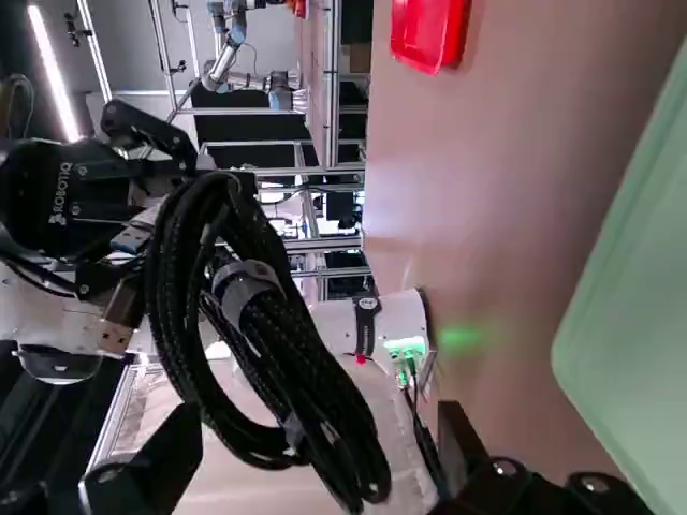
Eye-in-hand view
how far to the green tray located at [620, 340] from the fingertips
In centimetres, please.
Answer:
about 32.6 centimetres
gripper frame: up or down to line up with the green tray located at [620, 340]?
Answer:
down
